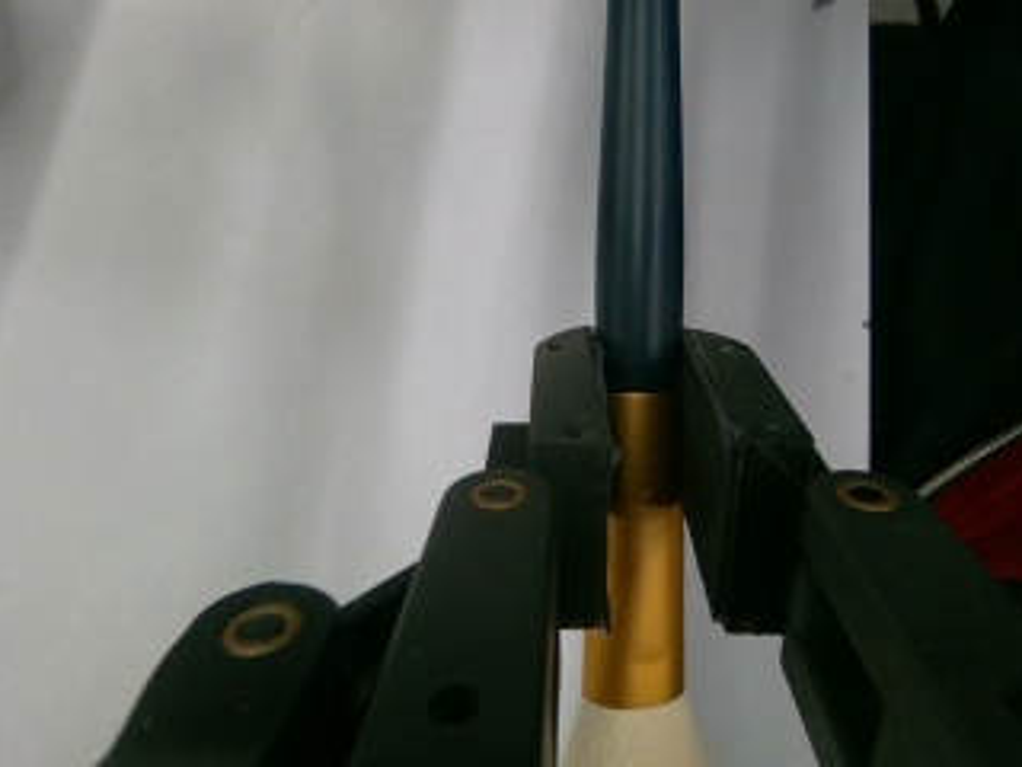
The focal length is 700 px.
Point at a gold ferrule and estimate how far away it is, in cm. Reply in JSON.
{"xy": [630, 659], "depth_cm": 9.2}
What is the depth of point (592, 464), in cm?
7.3
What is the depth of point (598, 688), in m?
0.093
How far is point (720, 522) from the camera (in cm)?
7.8
